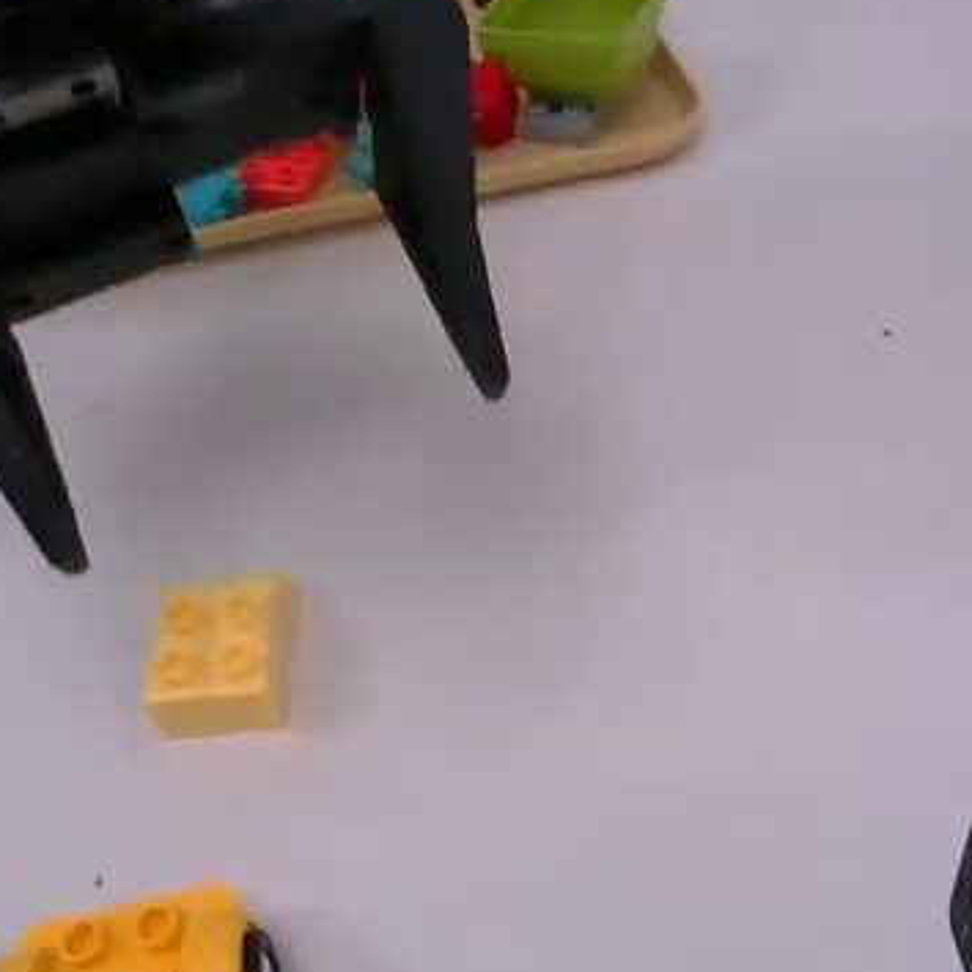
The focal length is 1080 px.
If the gripper moves left in the camera's view, relative to the loose block at (223, 654) is it heading away from it or toward it?
toward it
Would the right arm have the shorter reach to the loose block at (223, 654), if arms stood at the photo's left and right edges?
no
